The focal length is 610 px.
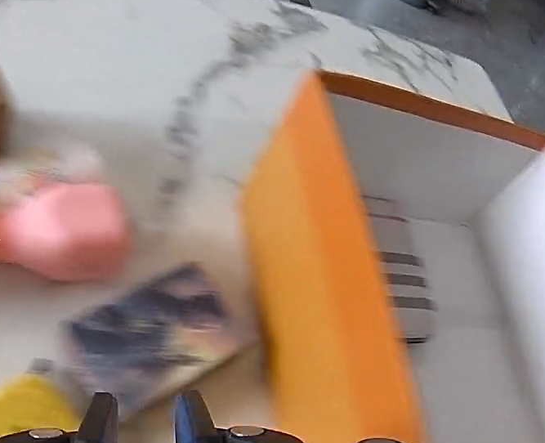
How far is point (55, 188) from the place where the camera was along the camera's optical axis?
303mm

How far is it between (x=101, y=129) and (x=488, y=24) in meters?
1.86

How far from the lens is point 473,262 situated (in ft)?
1.54

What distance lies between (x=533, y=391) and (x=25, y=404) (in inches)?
14.11

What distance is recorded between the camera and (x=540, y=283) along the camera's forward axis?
0.43 m

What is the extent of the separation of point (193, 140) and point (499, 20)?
1941mm

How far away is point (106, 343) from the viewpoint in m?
0.28

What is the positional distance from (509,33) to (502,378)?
6.090 feet

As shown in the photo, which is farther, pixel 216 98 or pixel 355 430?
pixel 216 98

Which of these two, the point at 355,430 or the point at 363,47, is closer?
the point at 355,430

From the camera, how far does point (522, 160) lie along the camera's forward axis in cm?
43.8

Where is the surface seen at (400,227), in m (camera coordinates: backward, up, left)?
(-0.429, -0.004, -0.092)

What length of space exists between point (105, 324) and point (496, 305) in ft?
1.01

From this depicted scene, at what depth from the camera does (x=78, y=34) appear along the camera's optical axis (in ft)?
1.45

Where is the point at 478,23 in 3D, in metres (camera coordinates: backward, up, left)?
(-1.888, 0.657, -0.710)

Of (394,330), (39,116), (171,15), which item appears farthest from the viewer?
(171,15)

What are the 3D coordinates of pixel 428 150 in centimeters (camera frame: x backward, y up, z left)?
(-40.6, 4.8, -10.8)

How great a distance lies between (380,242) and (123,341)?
0.20 metres

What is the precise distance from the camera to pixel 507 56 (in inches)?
71.86

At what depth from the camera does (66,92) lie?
1.318 feet

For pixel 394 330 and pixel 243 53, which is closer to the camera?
pixel 394 330

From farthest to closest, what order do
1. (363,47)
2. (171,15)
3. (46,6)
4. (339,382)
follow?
(363,47)
(171,15)
(46,6)
(339,382)

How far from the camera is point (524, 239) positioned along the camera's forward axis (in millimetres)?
446
